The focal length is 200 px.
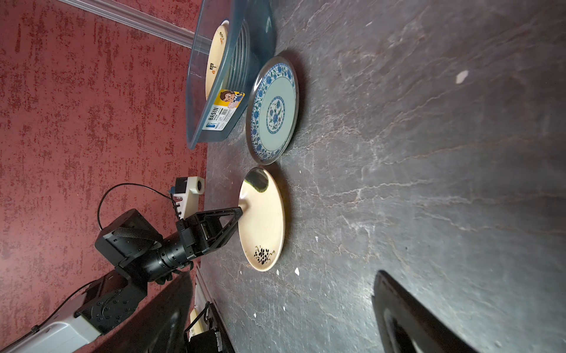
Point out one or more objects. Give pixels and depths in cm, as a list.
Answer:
- cream plate (263, 227): 33.2 cm

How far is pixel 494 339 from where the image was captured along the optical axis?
0.368 feet

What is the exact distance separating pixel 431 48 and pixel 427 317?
16.2cm

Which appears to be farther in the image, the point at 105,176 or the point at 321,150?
the point at 105,176

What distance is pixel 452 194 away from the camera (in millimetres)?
130

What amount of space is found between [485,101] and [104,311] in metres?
0.495

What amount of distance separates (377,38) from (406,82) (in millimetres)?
53

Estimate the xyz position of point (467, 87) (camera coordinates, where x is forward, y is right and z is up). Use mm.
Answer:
(126, 120, 50)

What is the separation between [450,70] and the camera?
0.440 ft

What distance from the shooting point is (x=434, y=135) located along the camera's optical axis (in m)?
0.140

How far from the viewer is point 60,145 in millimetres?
520

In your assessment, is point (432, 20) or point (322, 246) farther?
point (322, 246)

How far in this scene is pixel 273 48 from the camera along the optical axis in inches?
12.93

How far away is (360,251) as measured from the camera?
0.603 feet

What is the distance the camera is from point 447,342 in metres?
0.060

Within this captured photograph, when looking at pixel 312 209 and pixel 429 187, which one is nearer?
pixel 429 187

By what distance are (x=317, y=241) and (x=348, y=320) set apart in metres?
0.074

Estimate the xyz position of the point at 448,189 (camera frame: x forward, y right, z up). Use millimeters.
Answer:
(132, 113, -11)
